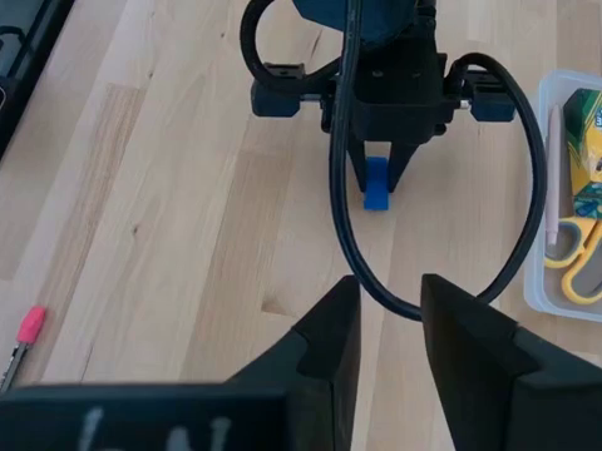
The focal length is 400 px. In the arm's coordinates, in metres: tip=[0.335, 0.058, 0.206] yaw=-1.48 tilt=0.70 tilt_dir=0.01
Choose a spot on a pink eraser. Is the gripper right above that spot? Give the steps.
Pink eraser: at (34, 320)
Spot straight below the gripper: (350, 340)
Gap right in the picture: about -0.235 m
Gap up in the picture: about 0.012 m
Picture right, in the arm's axes = (cos(yaw), sin(yaw)) = (cos(-1.48), sin(-1.48)) = (0.091, -0.996)
Picture up, in the arm's axes = (-sin(yaw), cos(yaw)) = (0.996, 0.091)
Move = gap right * picture right + gap up * picture up = -0.235 * (0.091, -0.996) + 0.012 * (0.996, 0.091) = (-0.009, 0.235) m
Target = tip + move = (0.335, 0.058) + (-0.009, 0.235) = (0.326, 0.293) m
Length of the move = sqrt((-0.009)^2 + 0.235^2) = 0.235 m
Lined up (within 0.02 m)? 0.235 >= 0.02, so no
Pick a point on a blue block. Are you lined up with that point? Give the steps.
Blue block: at (376, 193)
Spot straight below the gripper: (350, 340)
Gap right in the picture: about 0.021 m
Gap up in the picture: about 0.120 m
Picture right, in the arm's axes = (cos(yaw), sin(yaw)) = (cos(-1.48), sin(-1.48)) = (0.091, -0.996)
Picture up, in the arm's axes = (-sin(yaw), cos(yaw)) = (0.996, 0.091)
Move = gap right * picture right + gap up * picture up = 0.021 * (0.091, -0.996) + 0.120 * (0.996, 0.091) = (0.121, -0.010) m
Target = tip + move = (0.335, 0.058) + (0.121, -0.010) = (0.456, 0.048) m
Length of the move = sqrt(0.121^2 + (-0.010)^2) = 0.121 m
Lined up (within 0.02 m)? 0.121 >= 0.02, so no
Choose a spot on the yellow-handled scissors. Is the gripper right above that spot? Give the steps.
Yellow-handled scissors: at (595, 232)
Spot straight below the gripper: (350, 340)
Gap right in the picture: about 0.208 m
Gap up in the picture: about 0.089 m
Picture right, in the arm's axes = (cos(yaw), sin(yaw)) = (cos(-1.48), sin(-1.48)) = (0.091, -0.996)
Picture up, in the arm's axes = (-sin(yaw), cos(yaw)) = (0.996, 0.091)
Move = gap right * picture right + gap up * picture up = 0.208 * (0.091, -0.996) + 0.089 * (0.996, 0.091) = (0.108, -0.199) m
Target = tip + move = (0.335, 0.058) + (0.108, -0.199) = (0.443, -0.141) m
Length of the move = sqrt(0.108^2 + (-0.199)^2) = 0.226 m
Lined up (within 0.02 m)? 0.226 >= 0.02, so no
